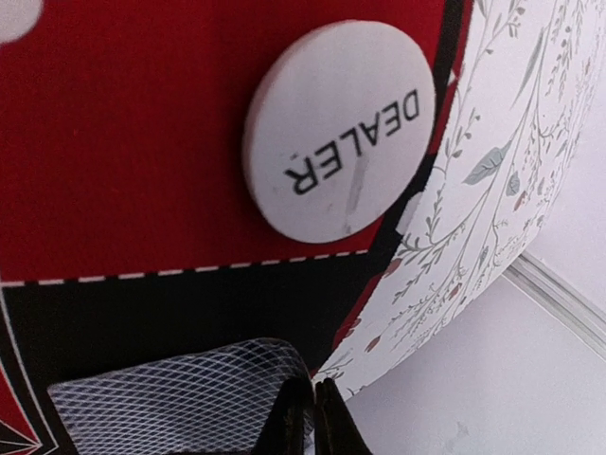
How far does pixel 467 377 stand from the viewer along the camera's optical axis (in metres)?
0.252

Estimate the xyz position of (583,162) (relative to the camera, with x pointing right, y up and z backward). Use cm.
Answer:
(28.7, 6.5, -24.1)

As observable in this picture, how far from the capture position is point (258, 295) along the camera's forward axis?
2.95 inches

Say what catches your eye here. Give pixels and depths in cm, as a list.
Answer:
- white dealer button [340, 142]: 5.9 cm

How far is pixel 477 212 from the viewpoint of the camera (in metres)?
0.137

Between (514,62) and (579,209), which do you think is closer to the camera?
(514,62)

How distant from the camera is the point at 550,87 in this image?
123 millimetres

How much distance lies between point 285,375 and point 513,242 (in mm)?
227

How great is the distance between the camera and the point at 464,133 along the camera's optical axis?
0.306 ft

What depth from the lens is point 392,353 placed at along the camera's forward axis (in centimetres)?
18.1

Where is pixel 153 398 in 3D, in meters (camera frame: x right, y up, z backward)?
(-0.041, -0.047, -0.072)

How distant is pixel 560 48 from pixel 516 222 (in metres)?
0.128

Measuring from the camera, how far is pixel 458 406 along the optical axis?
23.2 centimetres

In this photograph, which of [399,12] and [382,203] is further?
[382,203]

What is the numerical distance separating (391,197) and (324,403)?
0.055 meters

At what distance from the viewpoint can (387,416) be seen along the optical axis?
0.231 meters

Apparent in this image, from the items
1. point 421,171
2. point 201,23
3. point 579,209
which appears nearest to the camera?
point 201,23

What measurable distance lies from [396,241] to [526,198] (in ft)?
0.514
